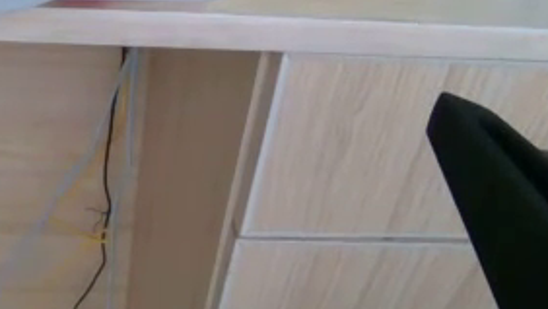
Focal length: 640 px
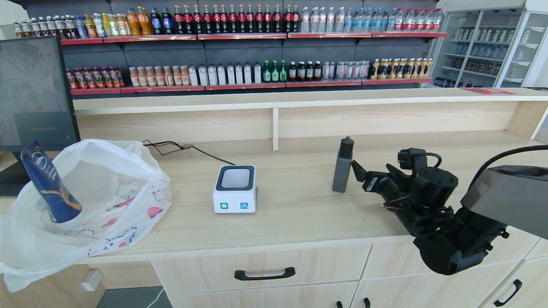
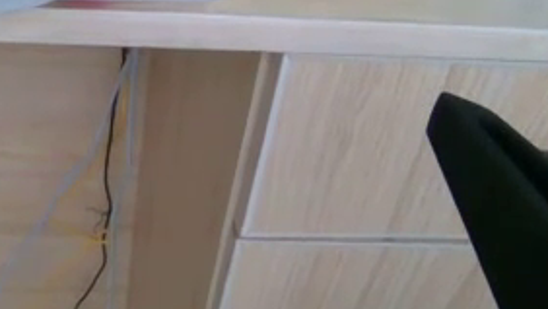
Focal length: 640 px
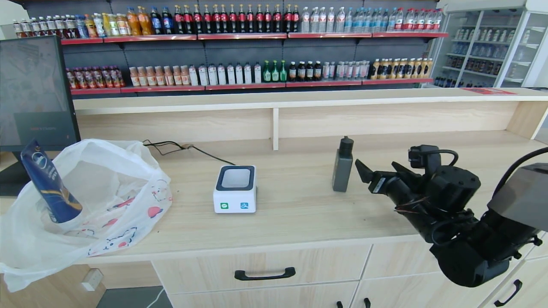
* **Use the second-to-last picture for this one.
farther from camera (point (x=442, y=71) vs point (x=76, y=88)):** point (x=76, y=88)
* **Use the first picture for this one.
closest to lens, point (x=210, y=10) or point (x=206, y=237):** point (x=210, y=10)
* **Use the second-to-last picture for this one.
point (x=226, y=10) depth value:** 0.31 metres
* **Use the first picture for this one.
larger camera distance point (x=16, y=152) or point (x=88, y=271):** point (x=88, y=271)
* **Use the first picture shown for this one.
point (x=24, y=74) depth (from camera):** 0.80 metres
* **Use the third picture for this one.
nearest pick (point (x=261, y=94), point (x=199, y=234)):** point (x=261, y=94)
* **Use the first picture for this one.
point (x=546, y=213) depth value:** 0.11 metres
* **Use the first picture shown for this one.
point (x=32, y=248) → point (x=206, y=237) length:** 0.66 metres
